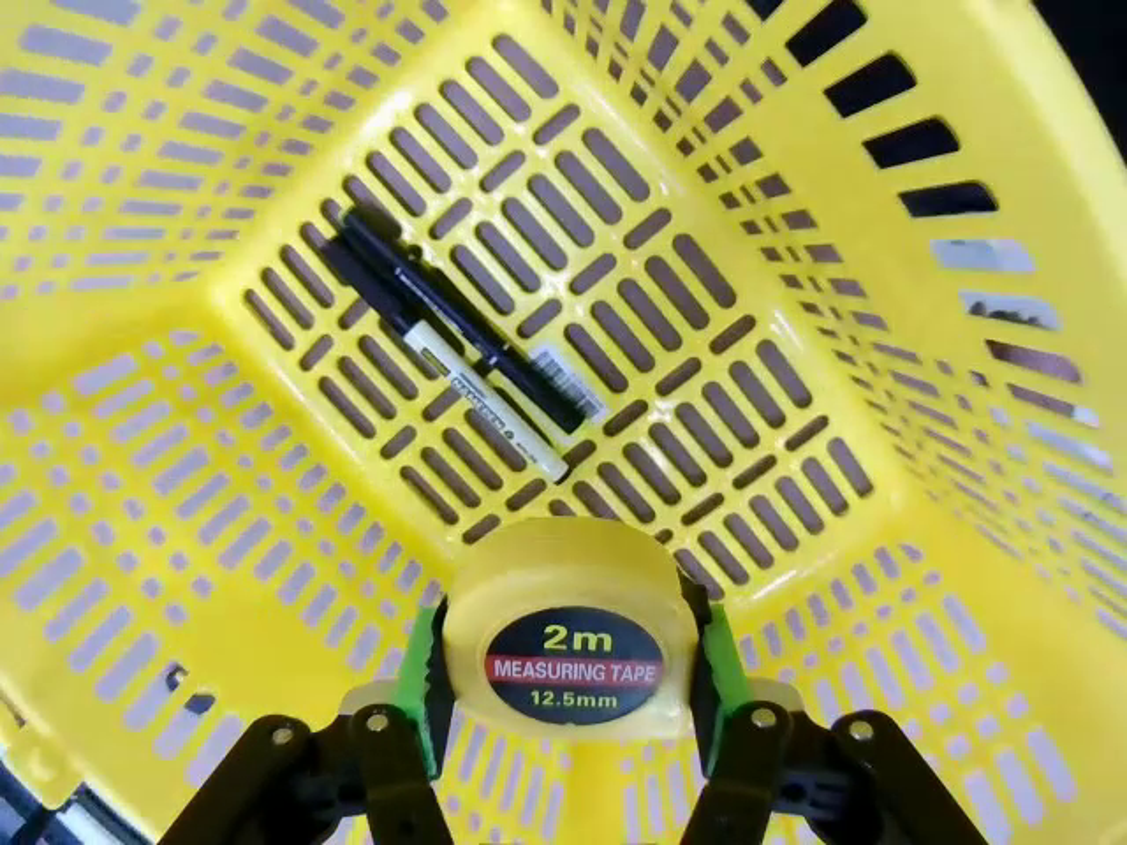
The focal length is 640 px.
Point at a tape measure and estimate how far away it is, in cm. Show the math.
Pixel: (569, 632)
Edge pixels: (446, 621), (696, 632)
Size in the image = √((696 - 446)² + (632 - 621)²) = 250 px
True size ≈ 4.9 cm
Distance from the camera = focal length × true size / size in the image = 640 × 4.9 / 250 = 12.5 cm
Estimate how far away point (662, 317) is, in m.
0.247
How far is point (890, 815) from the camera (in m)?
0.075
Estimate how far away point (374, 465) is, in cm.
27.8
